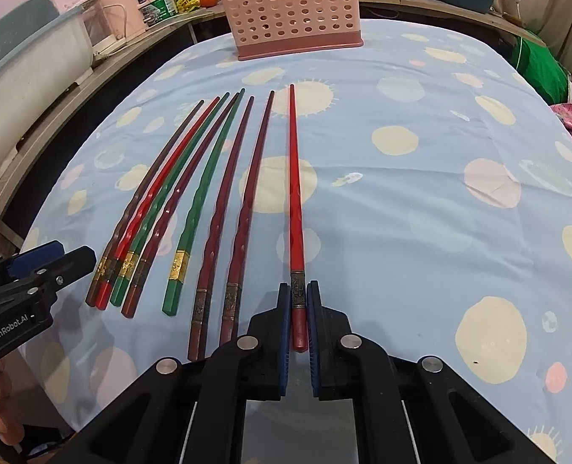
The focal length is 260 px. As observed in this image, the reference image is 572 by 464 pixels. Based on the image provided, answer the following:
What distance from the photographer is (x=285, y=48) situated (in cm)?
30.4

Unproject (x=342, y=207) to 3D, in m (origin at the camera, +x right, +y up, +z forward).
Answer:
(0.034, 0.014, 0.152)

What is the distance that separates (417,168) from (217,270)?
14.3 cm

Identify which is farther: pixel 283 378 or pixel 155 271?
pixel 155 271

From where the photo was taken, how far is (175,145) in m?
0.227

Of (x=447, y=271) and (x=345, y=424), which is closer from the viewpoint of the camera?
(x=345, y=424)

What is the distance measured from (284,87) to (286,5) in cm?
14.4

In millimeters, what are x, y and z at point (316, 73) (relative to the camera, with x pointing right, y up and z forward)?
(32, 175, 250)

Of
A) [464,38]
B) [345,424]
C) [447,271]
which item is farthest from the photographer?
[464,38]

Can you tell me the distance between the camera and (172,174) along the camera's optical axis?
20.0 centimetres

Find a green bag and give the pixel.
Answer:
[539, 66]

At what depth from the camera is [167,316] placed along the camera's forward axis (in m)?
0.137

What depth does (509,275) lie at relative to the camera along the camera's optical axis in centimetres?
10.6

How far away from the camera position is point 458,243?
0.406ft

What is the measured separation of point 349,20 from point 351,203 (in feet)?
0.954

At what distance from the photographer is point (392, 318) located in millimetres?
113

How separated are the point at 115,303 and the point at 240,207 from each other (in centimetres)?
11.1

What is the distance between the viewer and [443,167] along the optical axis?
152 millimetres
